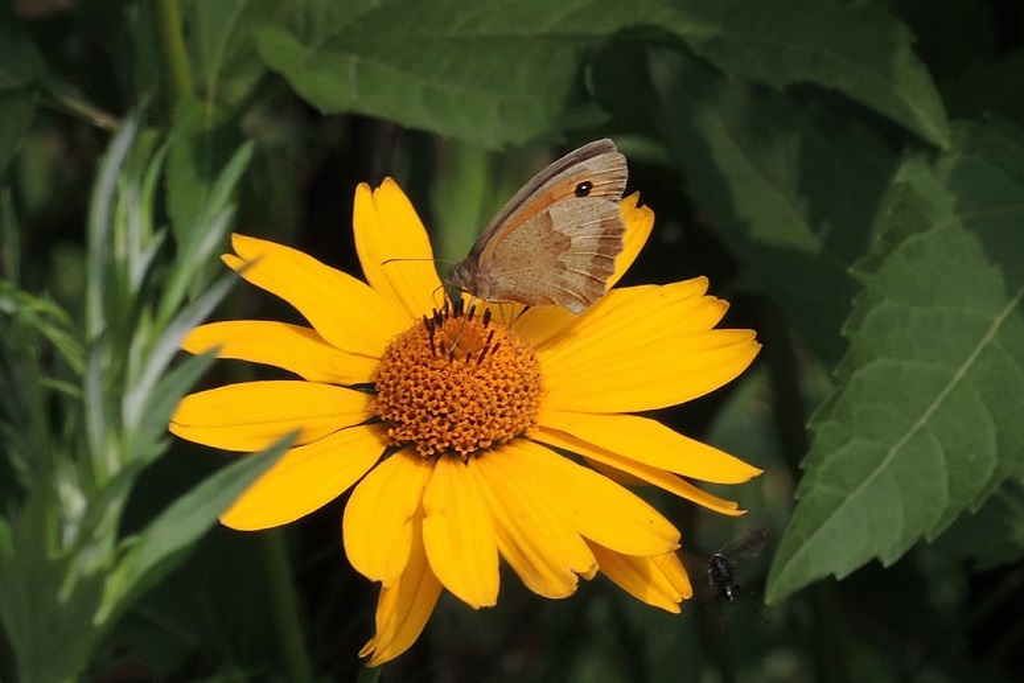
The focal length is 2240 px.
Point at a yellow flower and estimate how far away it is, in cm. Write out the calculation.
Position in the image: (472, 422)
Edges: (186, 346), (757, 469)
Apparent size = √((757 − 186)² + (469 − 346)²) = 584 px
True size ≈ 7.1 cm
Depth = focal length × true size / apparent size = 2240 × 7.1 / 584 = 27.2 cm
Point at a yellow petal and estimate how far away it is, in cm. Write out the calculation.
Position in the image: (650, 444)
Edges: (542, 412), (759, 473)
Apparent size = √((759 − 542)² + (473 − 412)²) = 225 px
True size ≈ 2.6 cm
Depth = focal length × true size / apparent size = 2240 × 2.6 / 225 = 25.9 cm
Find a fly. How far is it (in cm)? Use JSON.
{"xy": [728, 560], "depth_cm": 27.1}
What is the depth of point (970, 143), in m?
0.30
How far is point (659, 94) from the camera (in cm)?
33.2
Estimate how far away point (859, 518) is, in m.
0.26
